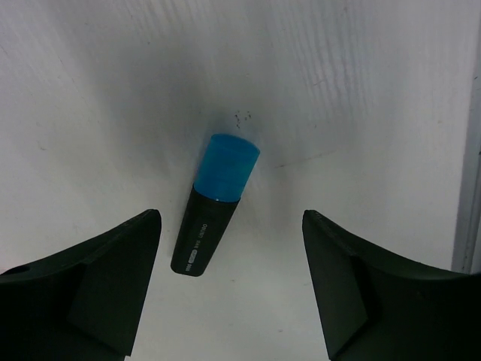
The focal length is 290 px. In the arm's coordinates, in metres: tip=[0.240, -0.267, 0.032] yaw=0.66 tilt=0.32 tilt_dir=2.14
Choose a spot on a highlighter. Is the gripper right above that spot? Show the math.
Highlighter: pixel (214, 204)
Where the gripper would land: (231, 202)
Gap right in the image ≈ -0.009 m
Gap up in the image ≈ 0.000 m
Image right, in the arm's axes = (cos(yaw), sin(yaw)) = (cos(0.66), sin(0.66)) = (0.790, 0.613)
Image up, in the arm's axes = (-sin(yaw), cos(yaw)) = (-0.613, 0.790)
Move = gap right · image right + gap up · image up = -0.009 · (0.790, 0.613) + 0.000 · (-0.613, 0.790) = (-0.007, -0.006) m
Target = tip + move = (0.240, -0.267) + (-0.007, -0.006) = (0.233, -0.273) m
Length of the move = √((-0.007)² + (-0.006)²) = 0.009 m
Lined up (within 0.02 m)? 0.009 < 0.02, so yes
